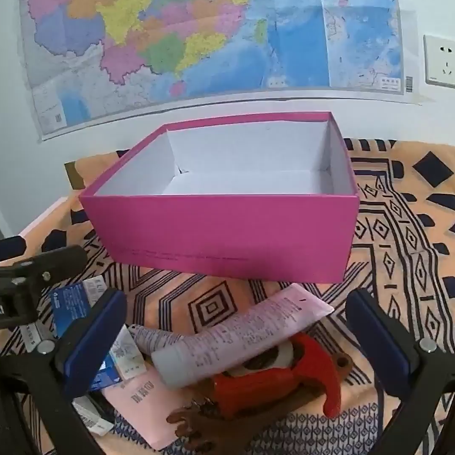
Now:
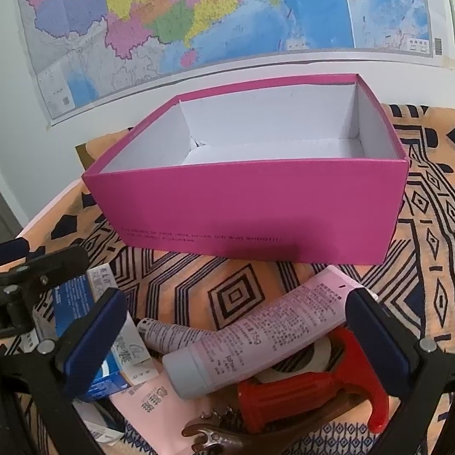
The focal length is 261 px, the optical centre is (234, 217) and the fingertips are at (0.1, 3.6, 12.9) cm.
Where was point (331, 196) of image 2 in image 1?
[293, 225]
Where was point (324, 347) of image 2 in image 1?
[286, 349]
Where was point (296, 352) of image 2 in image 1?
[263, 352]
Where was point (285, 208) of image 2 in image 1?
[255, 233]
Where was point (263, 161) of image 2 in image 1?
[240, 194]
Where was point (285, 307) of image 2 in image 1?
[253, 315]
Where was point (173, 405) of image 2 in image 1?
[158, 397]
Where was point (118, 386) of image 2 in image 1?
[111, 379]
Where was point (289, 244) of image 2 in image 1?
[259, 264]
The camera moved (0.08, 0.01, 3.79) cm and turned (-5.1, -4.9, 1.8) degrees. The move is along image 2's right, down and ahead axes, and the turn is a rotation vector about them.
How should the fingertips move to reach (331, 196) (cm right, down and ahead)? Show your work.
Match in image 1: (293, 225)
Lens distortion: too large to triangulate
Depth ≈ 16.8 cm
Right of the camera ≈ 6.6 cm
Down from the camera ≈ -1.4 cm
From the fingertips = (right, down, depth) − fingertips = (6.6, -1.4, 16.8) − (0.1, 3.6, 12.9) = (6.5, -5.0, 3.9) cm
Is that point where the fingertips would close? no
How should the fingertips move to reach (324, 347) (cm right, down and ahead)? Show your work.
Match in image 1: (286, 349)
Lens distortion: large, but it mostly cancels out here
Corrected for the turn = (286, 349) rotated by (5.1, 4.9, -1.8) degrees = (311, 321)
Shift in y = 321 − 347 = -26 px
Pixels from centre = 321 − 217 = 104 px
Depth = (focal length × move down − pixels from centre × move ahead) ÷ shift = (261 × 0.01 − 104 × 3.79) ÷ (-26) = (2.61 − 394.16) ÷ (-26) = -391.55 ÷ (-26) = 15.1 cm
Right of the camera ≈ 5.9 cm
Down from the camera ≈ 8.7 cm
From the fingertips = (right, down, depth) − fingertips = (5.9, 8.7, 15.1) − (0.1, 3.6, 12.9) = (5.8, 5.1, 2.2) cm
Is that point where the fingertips would close? no
